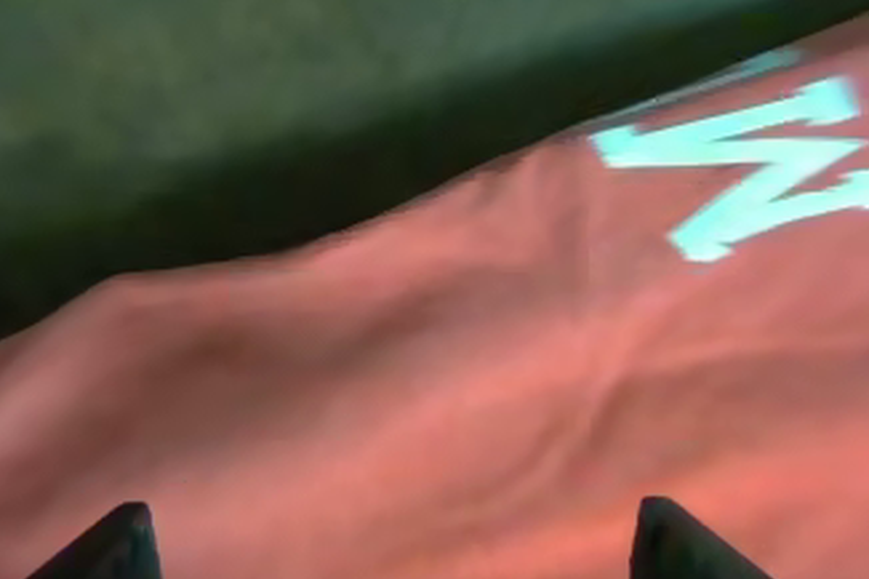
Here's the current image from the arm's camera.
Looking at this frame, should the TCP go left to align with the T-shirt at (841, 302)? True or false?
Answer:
false
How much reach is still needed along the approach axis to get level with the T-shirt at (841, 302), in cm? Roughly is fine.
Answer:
I'd say 6 cm.
